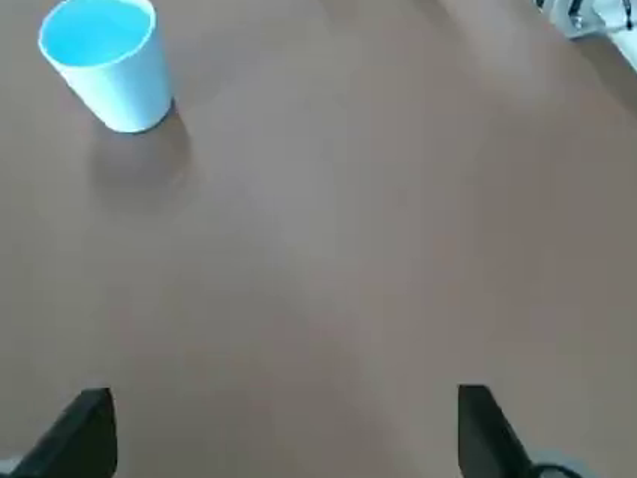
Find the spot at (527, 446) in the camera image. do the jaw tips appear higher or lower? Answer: higher
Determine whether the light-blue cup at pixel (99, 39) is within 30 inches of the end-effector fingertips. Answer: yep
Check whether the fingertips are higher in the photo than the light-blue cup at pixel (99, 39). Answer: nope
